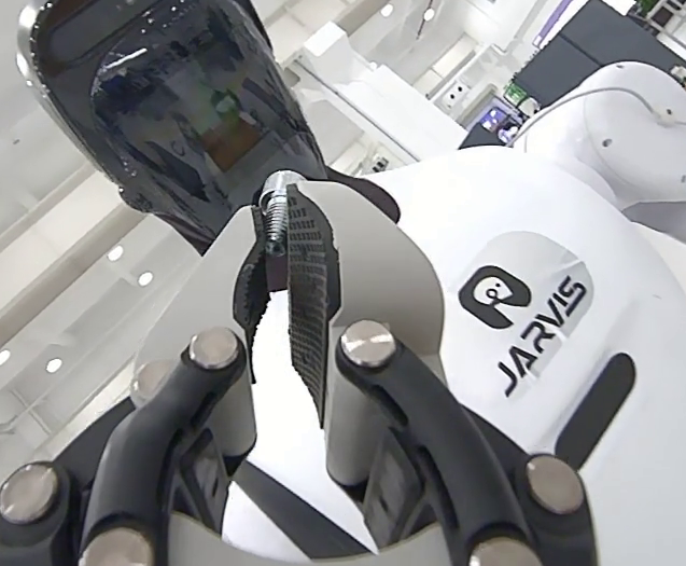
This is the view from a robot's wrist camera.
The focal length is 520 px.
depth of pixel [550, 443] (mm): 256
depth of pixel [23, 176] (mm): 3775
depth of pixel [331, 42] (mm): 3808
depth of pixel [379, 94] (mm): 3917
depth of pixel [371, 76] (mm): 3975
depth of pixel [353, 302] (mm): 97
